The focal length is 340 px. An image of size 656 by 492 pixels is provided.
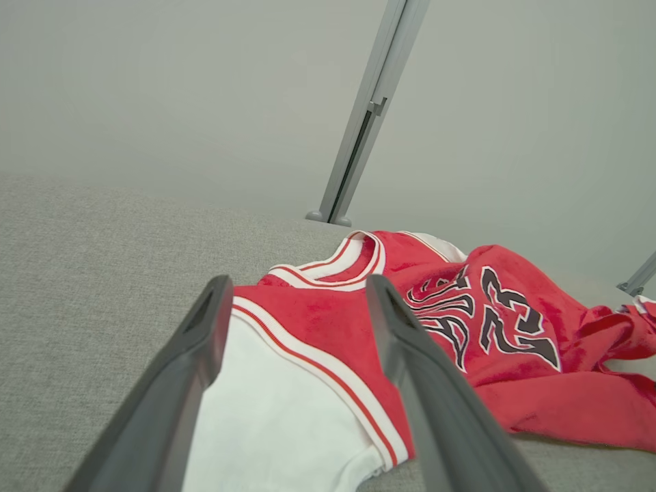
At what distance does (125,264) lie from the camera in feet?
0.817

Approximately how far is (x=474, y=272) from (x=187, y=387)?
0.285 m

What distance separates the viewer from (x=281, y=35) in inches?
23.24

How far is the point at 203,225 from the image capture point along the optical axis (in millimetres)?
340

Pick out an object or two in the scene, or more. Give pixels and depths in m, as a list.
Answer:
- garment (484, 321): 0.268 m
- sleeve (279, 410): 0.179 m

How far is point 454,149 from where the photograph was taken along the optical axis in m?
0.764

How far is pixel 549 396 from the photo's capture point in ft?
0.742

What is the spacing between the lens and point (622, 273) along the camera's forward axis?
3.530 feet

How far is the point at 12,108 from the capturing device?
56.2 cm

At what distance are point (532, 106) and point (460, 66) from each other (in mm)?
193

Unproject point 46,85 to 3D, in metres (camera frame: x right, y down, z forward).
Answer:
(-0.492, -0.283, 0.556)

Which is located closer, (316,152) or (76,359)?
(76,359)

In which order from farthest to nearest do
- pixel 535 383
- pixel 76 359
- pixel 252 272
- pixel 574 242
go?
pixel 574 242
pixel 252 272
pixel 535 383
pixel 76 359

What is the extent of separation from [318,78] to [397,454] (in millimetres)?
631

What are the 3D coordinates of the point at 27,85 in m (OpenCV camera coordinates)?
(-0.523, -0.282, 0.549)

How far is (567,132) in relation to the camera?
0.783 meters

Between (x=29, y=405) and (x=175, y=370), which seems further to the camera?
(x=29, y=405)

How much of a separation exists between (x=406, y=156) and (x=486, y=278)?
49.8cm
